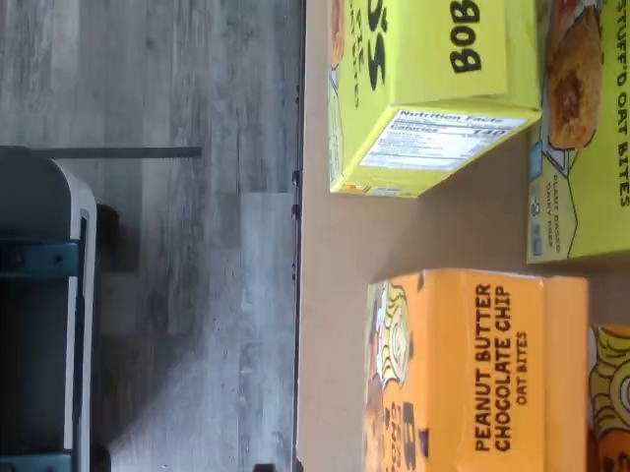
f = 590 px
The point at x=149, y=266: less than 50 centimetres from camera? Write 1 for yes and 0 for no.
0

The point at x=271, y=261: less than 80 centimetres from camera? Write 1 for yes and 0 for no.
0

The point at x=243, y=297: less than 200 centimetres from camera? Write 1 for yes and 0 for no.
1

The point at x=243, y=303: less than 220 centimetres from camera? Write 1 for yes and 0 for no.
1

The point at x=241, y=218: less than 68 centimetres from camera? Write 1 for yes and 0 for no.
0

